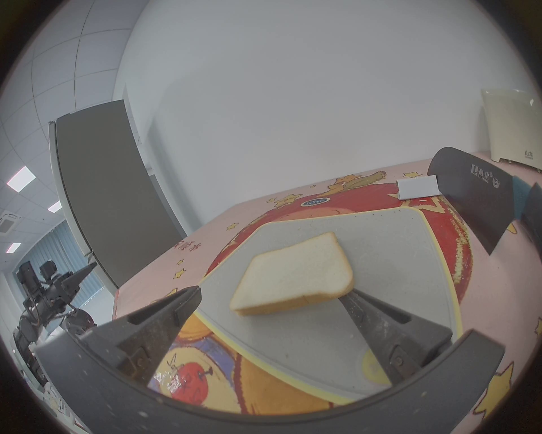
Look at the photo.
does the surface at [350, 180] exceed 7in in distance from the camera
yep
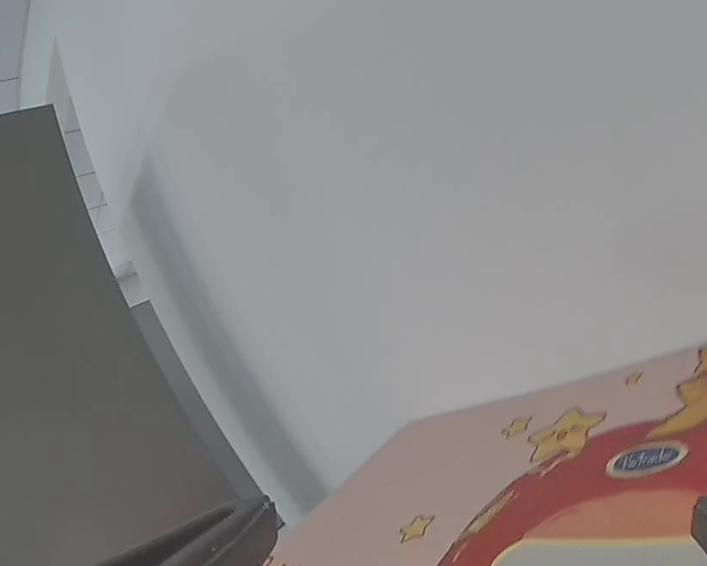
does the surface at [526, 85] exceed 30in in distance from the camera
nope
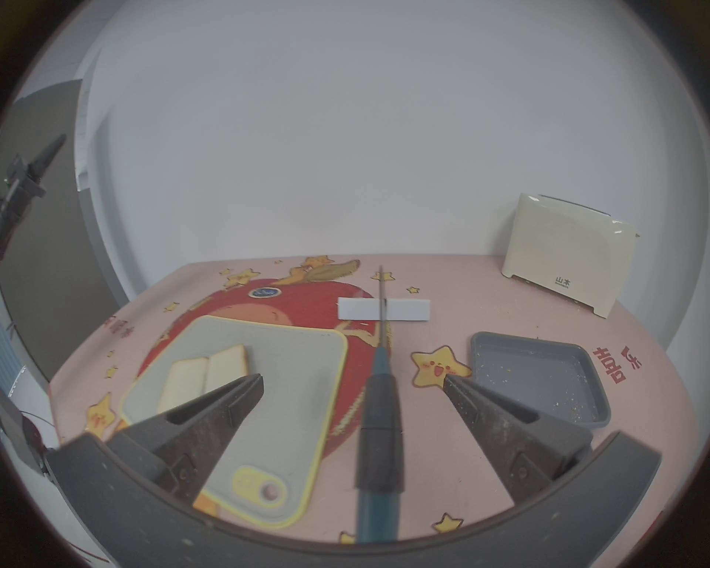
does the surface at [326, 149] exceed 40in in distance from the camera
nope
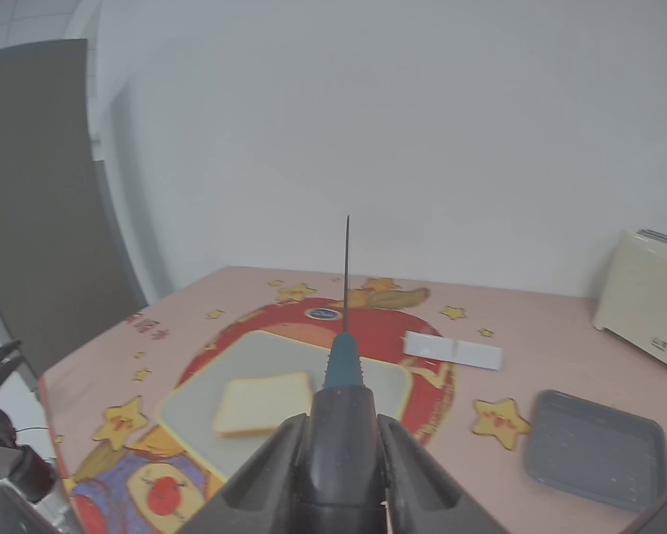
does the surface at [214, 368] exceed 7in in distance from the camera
yep
